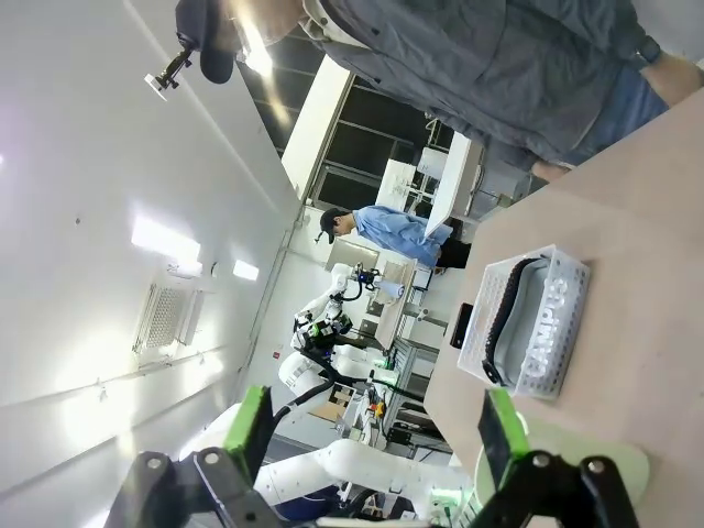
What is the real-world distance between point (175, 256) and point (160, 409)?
1286 mm

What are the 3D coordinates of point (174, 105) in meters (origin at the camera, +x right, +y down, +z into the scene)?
(-1.008, -1.012, 2.078)

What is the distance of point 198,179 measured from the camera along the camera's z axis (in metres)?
2.626

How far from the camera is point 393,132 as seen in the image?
464.8 cm

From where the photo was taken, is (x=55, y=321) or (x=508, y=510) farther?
(x=55, y=321)

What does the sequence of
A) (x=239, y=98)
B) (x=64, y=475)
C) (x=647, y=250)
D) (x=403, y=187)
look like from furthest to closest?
(x=403, y=187) → (x=239, y=98) → (x=64, y=475) → (x=647, y=250)

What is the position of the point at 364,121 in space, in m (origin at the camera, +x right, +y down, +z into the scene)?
(0.240, -1.906, 4.691)

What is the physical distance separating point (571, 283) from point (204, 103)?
250.2cm

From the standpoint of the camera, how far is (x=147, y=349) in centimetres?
255.6

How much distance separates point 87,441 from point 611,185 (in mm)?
2805

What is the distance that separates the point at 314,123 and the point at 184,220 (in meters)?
2.565

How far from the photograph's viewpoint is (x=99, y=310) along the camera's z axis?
6.498 feet

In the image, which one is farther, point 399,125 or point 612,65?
point 399,125

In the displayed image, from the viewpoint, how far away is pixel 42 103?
47.19 inches

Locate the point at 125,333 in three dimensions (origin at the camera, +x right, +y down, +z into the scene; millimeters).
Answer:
(-1396, 366, 2283)

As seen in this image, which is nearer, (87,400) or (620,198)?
(620,198)

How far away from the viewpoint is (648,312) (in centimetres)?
37.1

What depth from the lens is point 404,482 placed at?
913mm

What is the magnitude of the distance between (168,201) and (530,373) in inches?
94.92

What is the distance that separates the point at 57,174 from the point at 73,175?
0.319 feet

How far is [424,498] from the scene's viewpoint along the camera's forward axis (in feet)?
2.942

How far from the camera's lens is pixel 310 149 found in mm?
4598

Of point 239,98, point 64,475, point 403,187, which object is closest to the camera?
point 64,475
